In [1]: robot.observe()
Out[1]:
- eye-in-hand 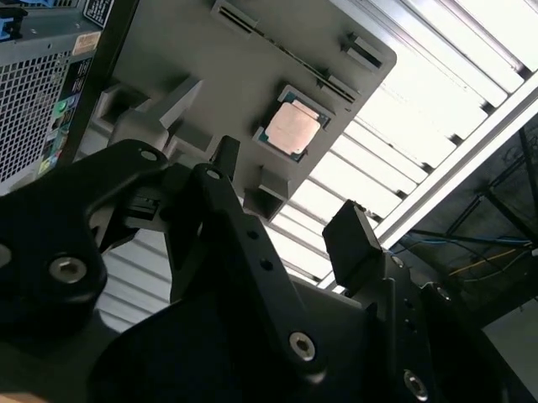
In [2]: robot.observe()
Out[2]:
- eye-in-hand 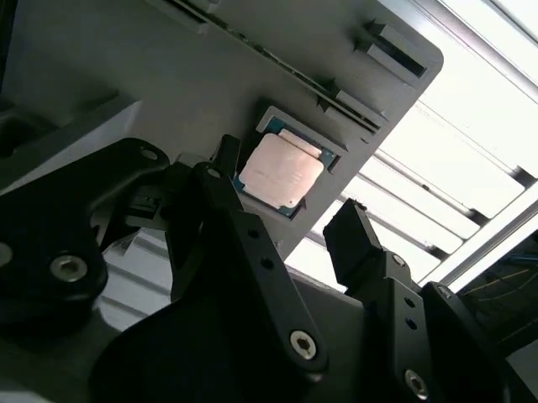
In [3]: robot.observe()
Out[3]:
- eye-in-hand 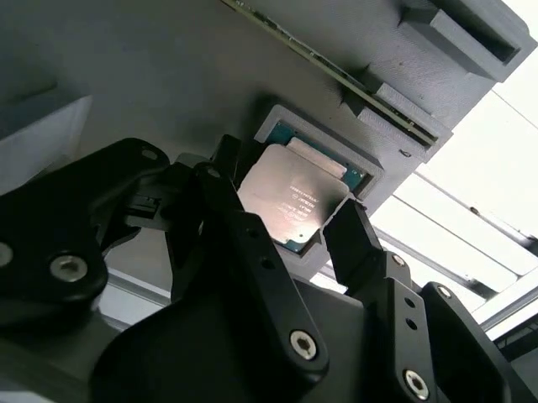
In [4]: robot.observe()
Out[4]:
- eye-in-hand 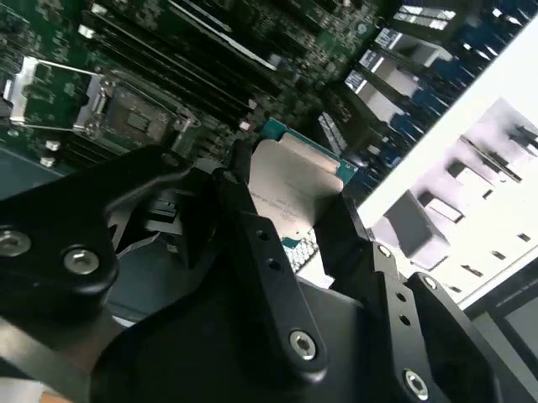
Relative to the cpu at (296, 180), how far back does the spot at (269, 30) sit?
The spot at (269, 30) is 14.3 cm farther back.
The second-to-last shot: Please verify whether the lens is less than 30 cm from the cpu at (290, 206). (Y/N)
Y
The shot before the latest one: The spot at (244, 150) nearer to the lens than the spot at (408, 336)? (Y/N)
N
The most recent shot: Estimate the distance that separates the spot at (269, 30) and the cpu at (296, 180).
~19.9 cm
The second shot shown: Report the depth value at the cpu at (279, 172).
The cpu at (279, 172) sits about 20.7 cm away.
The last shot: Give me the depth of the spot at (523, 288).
Maybe 137.9 cm.
